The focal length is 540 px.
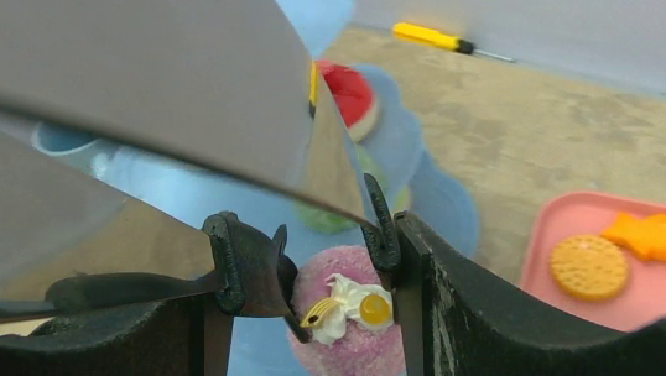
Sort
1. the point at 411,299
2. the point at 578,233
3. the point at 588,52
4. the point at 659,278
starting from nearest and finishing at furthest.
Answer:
the point at 411,299, the point at 659,278, the point at 578,233, the point at 588,52

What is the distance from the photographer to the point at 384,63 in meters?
0.541

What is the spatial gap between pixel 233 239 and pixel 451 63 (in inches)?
17.47

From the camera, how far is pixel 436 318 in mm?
95

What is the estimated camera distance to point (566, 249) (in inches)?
14.24

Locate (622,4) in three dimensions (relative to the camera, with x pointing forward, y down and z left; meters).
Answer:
(0.440, -0.153, -0.240)

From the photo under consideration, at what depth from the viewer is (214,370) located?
0.107 m

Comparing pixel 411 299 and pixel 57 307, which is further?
pixel 411 299

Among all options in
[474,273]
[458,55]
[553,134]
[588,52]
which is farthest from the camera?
[458,55]

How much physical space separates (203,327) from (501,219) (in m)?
0.336

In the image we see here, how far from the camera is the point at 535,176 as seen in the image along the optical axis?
1.373 feet

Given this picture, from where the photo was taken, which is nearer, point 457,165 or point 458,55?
point 457,165

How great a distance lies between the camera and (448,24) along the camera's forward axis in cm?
56.3

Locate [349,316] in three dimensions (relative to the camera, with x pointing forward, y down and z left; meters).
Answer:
(0.151, 0.035, -0.005)

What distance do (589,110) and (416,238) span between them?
1.283ft

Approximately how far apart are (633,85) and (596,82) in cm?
3.1

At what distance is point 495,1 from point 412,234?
1.502 feet

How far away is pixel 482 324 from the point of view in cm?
7.0

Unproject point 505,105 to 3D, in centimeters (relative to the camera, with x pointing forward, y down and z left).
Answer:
(47.2, -7.3, -15.2)

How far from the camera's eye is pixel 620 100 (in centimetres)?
44.6

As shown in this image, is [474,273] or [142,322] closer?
[142,322]

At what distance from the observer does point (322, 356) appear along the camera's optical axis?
0.514 feet

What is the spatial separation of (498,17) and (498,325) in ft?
1.678
